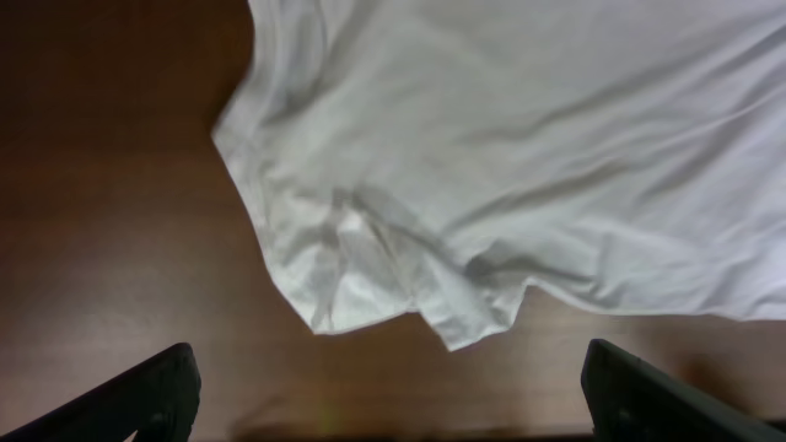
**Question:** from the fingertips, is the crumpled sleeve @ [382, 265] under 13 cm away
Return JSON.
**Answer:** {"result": false}

